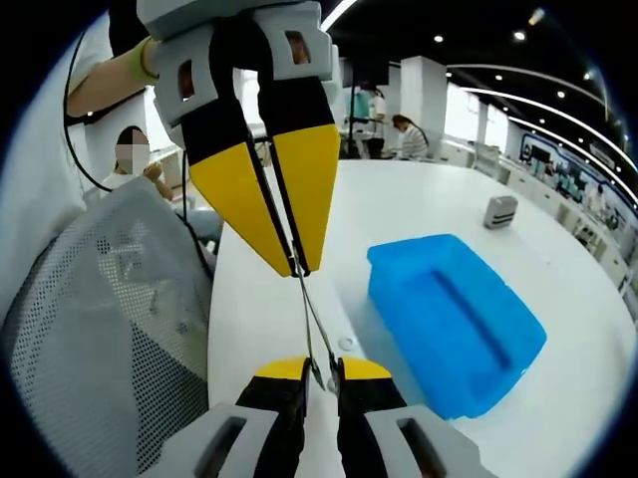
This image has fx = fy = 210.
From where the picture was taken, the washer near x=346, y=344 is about 168 millimetres away.
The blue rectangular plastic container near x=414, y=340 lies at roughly 137 millimetres from the camera.
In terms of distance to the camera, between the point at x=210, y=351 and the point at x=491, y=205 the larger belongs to the point at x=491, y=205.
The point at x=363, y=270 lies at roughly 243 millimetres from the camera.
